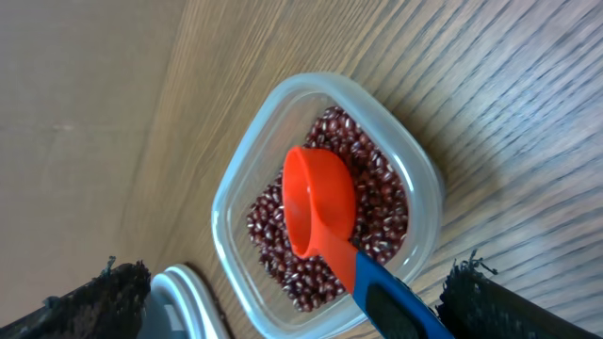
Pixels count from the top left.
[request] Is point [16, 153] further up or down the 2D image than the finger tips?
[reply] Point [16, 153] is further up in the 2D image.
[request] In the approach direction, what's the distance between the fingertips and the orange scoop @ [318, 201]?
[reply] 7.5 centimetres ahead.
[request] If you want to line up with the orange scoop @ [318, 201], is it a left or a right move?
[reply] That's right.
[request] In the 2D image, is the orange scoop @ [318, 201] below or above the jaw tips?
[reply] In the 2D image, the orange scoop @ [318, 201] is above the jaw tips.
